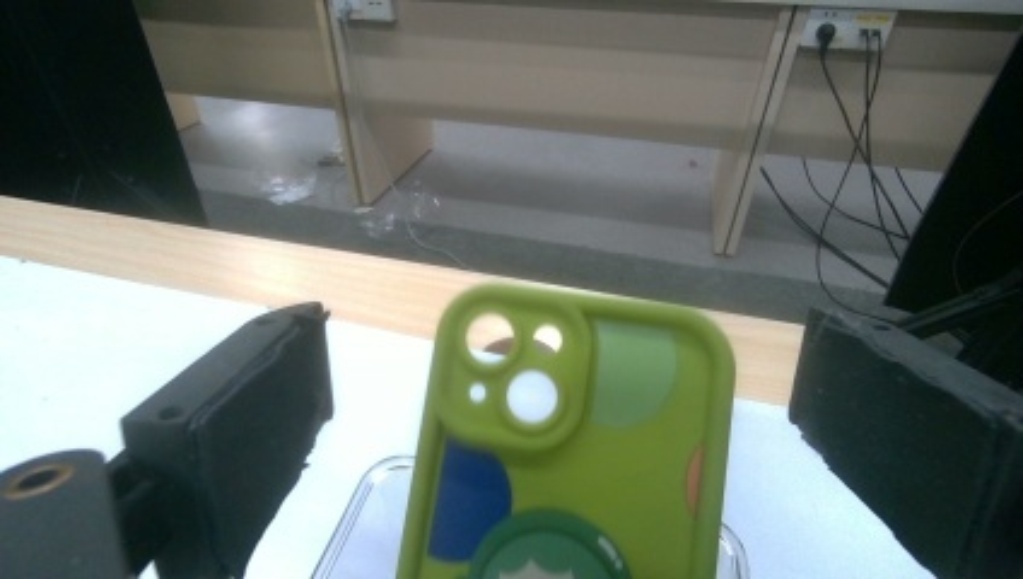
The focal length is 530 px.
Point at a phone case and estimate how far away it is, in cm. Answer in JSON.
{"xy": [573, 457], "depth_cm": 13.8}
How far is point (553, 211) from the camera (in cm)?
177.3
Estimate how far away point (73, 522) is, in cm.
5.0
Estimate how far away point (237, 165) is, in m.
2.051
